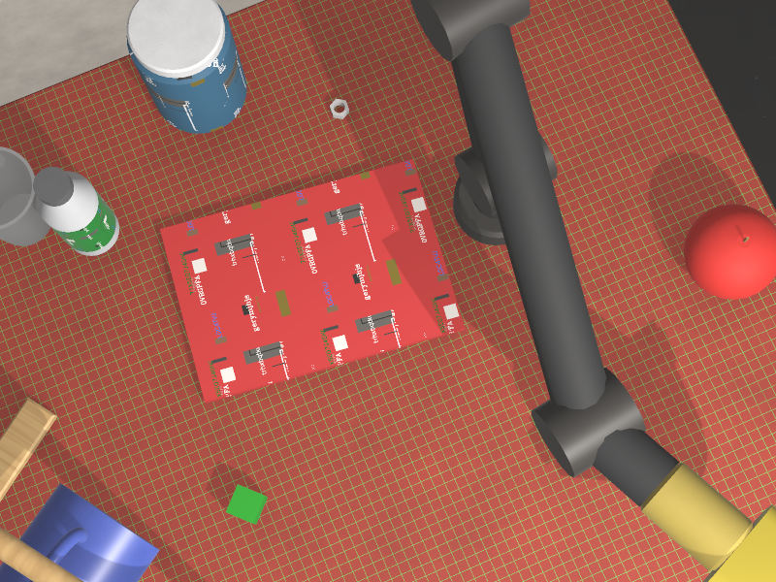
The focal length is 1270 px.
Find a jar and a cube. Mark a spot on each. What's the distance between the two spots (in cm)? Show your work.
Jar: at (187, 62), depth ≈ 104.6 cm
Cube: at (246, 504), depth ≈ 109.2 cm
Gap in the image plane ≈ 37.4 cm
Depth gap = 109.2 - 104.6 = 4.6 cm
Total distance = sqrt(gap in the image plane^2 + depth gap^2) = sqrt(37.4^2 + 4.6^2) = 37.7 cm
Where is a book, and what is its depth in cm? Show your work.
Position in the image: (310, 280)
Opposite edges: (182, 316), (439, 243)
Size in the image = sqrt((439 - 182)^2 + (316 - 243)^2) = 267 px
Physical size ≈ 24.1 cm
Depth = focal length * physical size / size in the image = 1270 * 24.1 / 267 = 114.6 cm
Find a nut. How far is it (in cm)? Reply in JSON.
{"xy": [335, 105], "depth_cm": 119.0}
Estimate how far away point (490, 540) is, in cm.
111.0
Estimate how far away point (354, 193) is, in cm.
116.6
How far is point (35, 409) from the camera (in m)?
1.12
